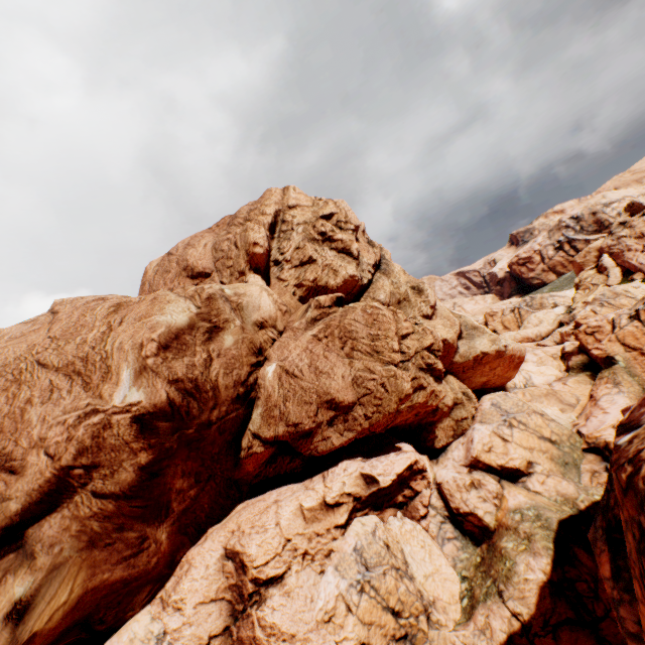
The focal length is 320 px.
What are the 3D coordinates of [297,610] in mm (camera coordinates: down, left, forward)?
(13522, 1160, 15156)

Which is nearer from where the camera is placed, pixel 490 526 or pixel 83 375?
pixel 83 375

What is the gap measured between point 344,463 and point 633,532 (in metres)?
16.3

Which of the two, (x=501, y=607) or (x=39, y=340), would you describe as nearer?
(x=39, y=340)

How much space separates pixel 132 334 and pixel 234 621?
14.5 meters

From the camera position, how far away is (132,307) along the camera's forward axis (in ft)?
54.1

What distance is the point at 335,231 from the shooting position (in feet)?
87.7

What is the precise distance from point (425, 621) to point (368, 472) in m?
7.72

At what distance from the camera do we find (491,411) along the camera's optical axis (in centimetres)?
2447

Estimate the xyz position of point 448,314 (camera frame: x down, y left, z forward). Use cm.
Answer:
(-61, -1022, 2605)

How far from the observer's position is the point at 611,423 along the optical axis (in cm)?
2195

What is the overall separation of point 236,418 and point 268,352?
15.7 feet

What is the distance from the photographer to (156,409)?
14.4 metres

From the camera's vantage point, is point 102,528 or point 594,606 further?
point 594,606

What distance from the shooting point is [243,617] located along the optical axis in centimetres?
1523

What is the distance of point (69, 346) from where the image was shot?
14273mm

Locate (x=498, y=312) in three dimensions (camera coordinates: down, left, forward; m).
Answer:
(-1.89, -34.78, 63.78)

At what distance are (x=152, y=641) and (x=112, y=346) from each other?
1293cm

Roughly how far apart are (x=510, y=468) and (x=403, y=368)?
31.2ft

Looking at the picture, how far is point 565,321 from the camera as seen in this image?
38.7m

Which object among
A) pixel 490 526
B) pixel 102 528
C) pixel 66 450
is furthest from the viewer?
pixel 490 526

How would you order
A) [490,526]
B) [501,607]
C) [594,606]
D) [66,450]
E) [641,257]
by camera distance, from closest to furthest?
[66,450]
[594,606]
[501,607]
[490,526]
[641,257]

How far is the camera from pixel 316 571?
56.1ft
